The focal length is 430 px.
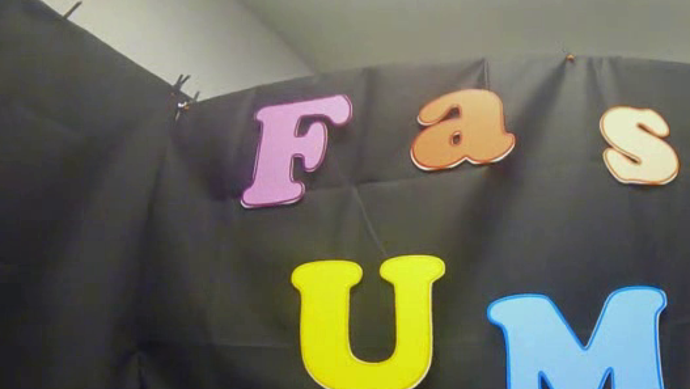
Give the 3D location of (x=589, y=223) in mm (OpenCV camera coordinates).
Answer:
(447, 49, 699)

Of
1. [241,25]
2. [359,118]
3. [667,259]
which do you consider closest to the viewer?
[667,259]

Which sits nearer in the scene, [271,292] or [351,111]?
[271,292]

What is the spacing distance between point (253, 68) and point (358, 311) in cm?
171.9

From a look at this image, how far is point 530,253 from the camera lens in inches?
28.42

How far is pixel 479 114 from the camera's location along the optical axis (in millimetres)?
931

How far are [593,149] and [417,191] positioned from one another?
382mm

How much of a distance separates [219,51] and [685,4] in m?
2.205

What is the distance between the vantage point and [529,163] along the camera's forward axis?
32.20 inches

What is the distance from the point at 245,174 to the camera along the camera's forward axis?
3.654 ft

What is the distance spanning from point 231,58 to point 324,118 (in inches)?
44.73

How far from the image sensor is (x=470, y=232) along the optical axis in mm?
793

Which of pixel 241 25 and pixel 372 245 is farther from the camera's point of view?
pixel 241 25

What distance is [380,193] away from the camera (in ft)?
3.047

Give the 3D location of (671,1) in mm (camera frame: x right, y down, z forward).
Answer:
(1390, -1239, 1498)

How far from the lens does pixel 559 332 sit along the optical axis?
0.627 meters

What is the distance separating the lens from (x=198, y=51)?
174.8 cm

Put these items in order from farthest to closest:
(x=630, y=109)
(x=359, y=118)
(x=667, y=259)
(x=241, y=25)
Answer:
1. (x=241, y=25)
2. (x=359, y=118)
3. (x=630, y=109)
4. (x=667, y=259)

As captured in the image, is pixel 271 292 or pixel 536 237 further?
pixel 271 292

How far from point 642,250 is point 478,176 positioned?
1.207 ft

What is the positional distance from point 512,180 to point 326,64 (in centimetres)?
204.7

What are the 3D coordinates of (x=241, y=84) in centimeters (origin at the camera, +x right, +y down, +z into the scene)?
(-53.6, -61.1, 199.4)

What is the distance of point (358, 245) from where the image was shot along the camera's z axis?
2.918 feet
